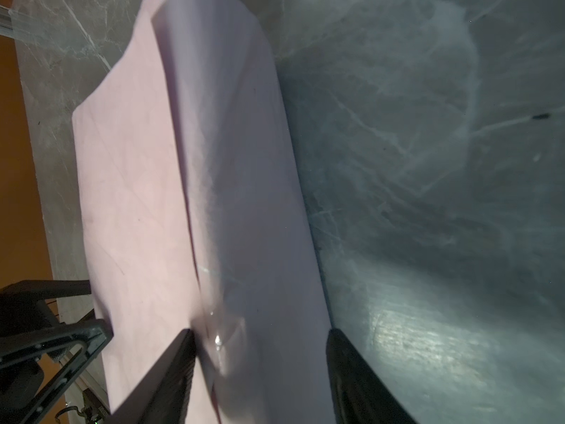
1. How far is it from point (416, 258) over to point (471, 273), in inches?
0.8 inches
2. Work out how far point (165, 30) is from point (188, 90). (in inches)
0.7 inches
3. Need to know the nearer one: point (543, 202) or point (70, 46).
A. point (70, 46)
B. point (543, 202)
B.
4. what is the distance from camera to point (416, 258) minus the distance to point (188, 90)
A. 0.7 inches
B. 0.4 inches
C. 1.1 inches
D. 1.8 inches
D.
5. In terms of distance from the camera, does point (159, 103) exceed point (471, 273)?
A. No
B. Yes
A.
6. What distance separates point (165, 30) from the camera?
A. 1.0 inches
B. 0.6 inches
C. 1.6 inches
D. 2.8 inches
D.
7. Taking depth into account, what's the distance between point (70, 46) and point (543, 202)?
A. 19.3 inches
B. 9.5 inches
A.
